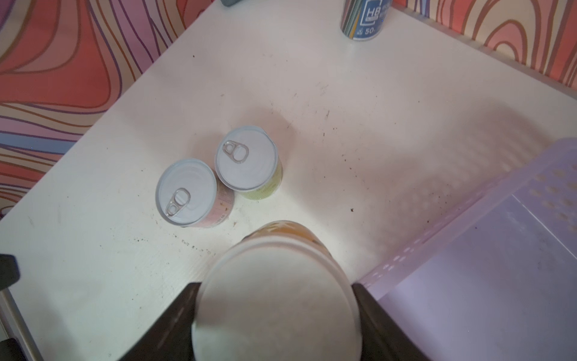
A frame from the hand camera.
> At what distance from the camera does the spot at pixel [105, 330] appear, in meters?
0.264 m from the camera.
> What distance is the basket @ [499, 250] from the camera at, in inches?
About 9.2 in.
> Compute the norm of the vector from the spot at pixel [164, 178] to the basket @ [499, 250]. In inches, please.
The distance is about 15.8 in.
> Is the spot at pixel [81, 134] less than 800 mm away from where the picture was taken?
yep
